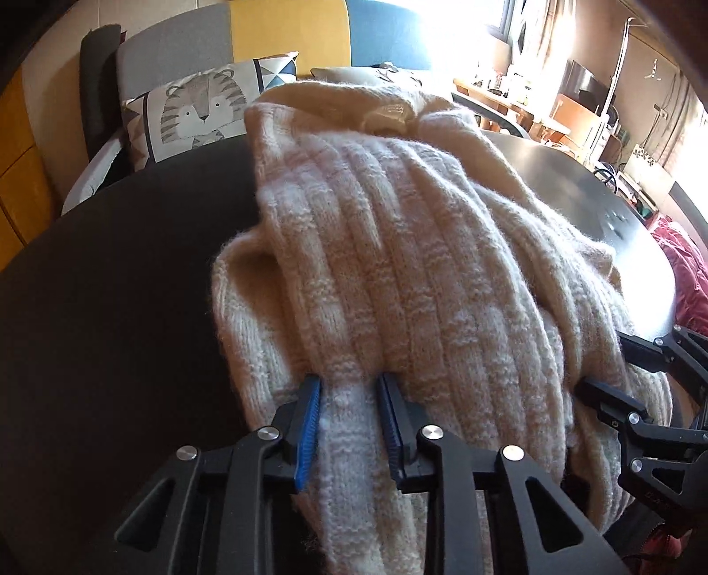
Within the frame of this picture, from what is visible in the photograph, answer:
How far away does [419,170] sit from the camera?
0.449 ft

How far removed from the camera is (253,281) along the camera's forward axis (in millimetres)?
136

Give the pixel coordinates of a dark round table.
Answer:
[110,288]

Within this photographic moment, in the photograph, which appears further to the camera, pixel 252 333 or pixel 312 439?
pixel 252 333

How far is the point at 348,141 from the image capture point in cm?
16.2

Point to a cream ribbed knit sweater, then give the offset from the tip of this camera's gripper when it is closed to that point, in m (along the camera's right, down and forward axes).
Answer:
(421, 243), offset (0.034, -0.066, -0.008)

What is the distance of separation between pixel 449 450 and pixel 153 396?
0.16 metres

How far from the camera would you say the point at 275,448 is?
7.2 centimetres

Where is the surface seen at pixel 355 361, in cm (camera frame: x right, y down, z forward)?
(0.3, 2.2, 11.4)

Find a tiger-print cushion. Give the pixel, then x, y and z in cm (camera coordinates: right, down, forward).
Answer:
(198,110), at (-38.4, -50.7, 47.7)

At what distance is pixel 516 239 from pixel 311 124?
0.18 meters

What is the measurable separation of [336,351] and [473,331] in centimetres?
6.0

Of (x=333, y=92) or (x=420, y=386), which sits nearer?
(x=420, y=386)

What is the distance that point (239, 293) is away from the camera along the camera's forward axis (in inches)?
5.08

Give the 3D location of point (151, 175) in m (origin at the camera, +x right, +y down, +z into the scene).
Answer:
(-0.263, -0.178, 0.259)

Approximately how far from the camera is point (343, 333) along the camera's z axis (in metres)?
0.12

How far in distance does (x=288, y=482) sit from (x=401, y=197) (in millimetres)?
135

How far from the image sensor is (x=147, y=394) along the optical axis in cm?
12.4

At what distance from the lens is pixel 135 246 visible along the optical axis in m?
0.19

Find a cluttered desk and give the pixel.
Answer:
[522,102]

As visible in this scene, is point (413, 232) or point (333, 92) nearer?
point (413, 232)
